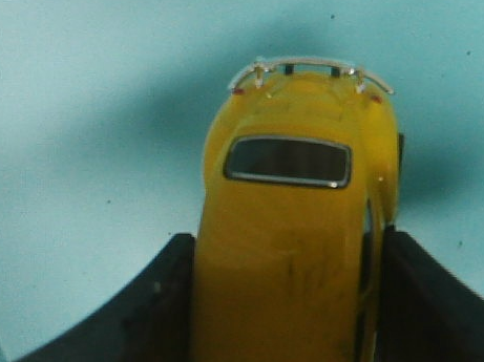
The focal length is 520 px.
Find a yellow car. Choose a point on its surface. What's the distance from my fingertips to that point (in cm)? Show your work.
Where the fingertips would meet: pixel (287, 297), depth ≈ 11.6 cm
Yellow car: pixel (301, 166), depth ≈ 10.6 cm
Forward = object depth − fingertip depth = 10.6 − 11.6 = -1.0 cm
Right of the fingertips ≈ 0.3 cm
Down from the fingertips ≈ -3.0 cm
Total distance = √(forward² + right² + down²) = √((-1.0)² + 0.3² + (-3.0)²) = 3.2 cm
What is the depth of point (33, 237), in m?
0.180
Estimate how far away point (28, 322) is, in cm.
18.1
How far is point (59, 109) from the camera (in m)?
0.177
